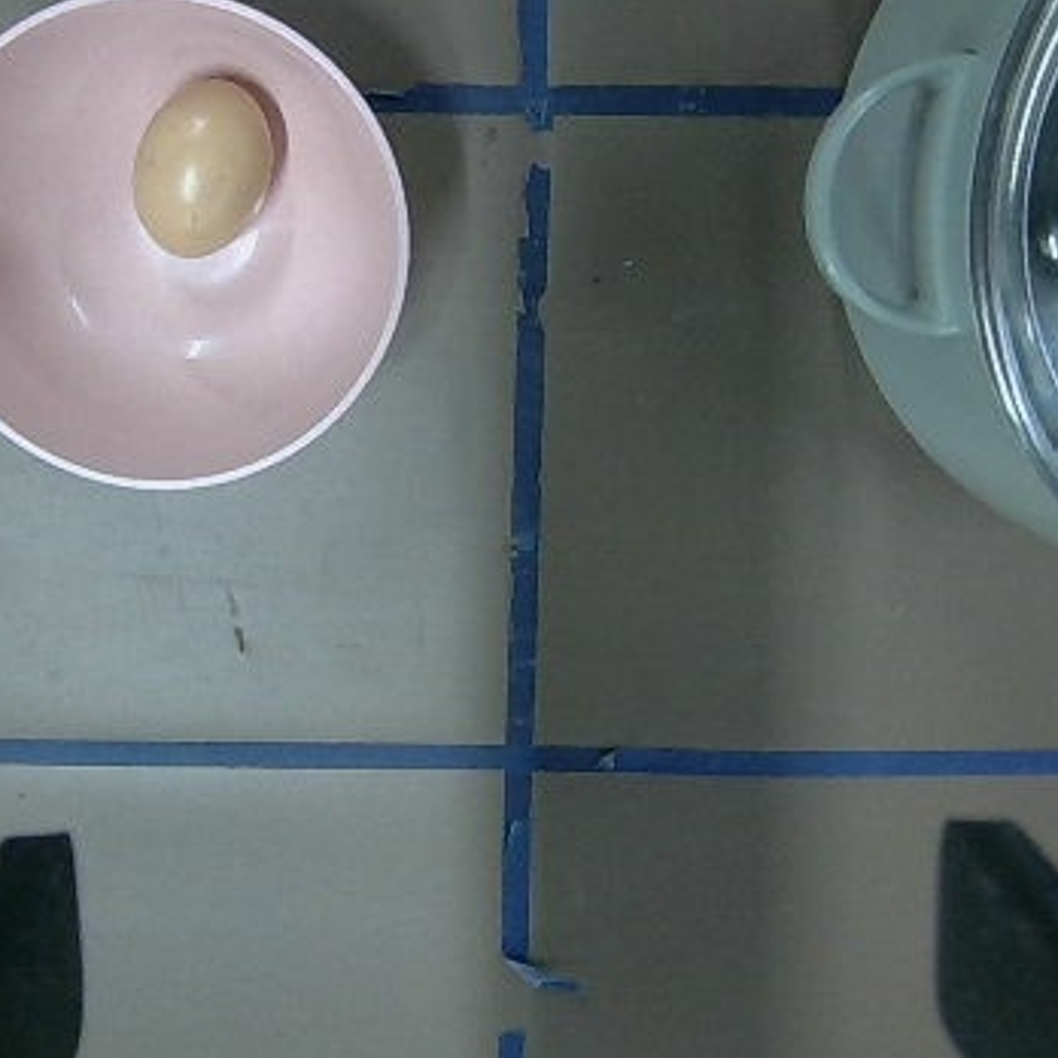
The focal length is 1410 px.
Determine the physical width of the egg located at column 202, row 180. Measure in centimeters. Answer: The egg located at column 202, row 180: about 4.3 cm.
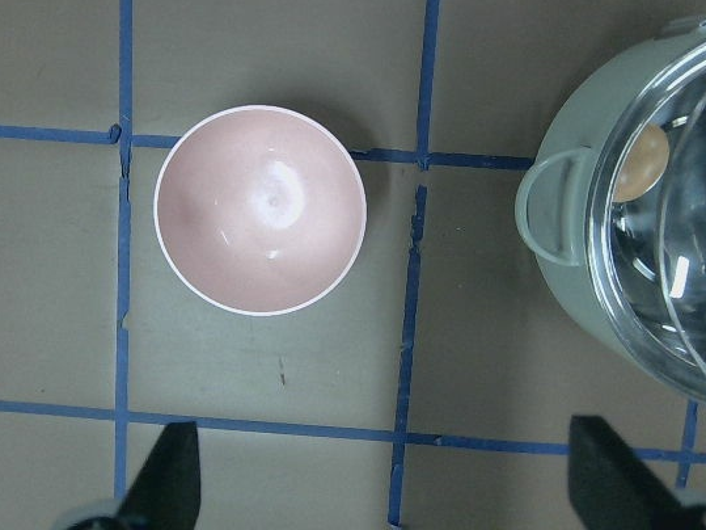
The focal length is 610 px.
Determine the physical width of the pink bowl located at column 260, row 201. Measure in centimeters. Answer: The pink bowl located at column 260, row 201: about 14.8 cm.
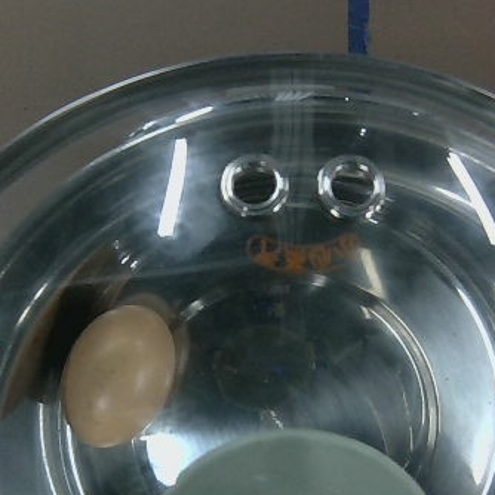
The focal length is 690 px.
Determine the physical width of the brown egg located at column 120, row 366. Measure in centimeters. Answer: The brown egg located at column 120, row 366: about 4.3 cm.
